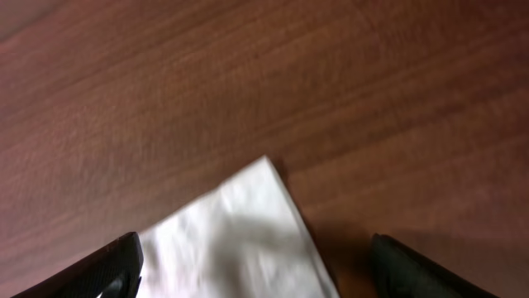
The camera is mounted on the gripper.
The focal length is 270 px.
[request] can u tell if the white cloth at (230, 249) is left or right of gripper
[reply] left
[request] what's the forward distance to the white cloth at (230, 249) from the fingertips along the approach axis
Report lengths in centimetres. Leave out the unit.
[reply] 1.7
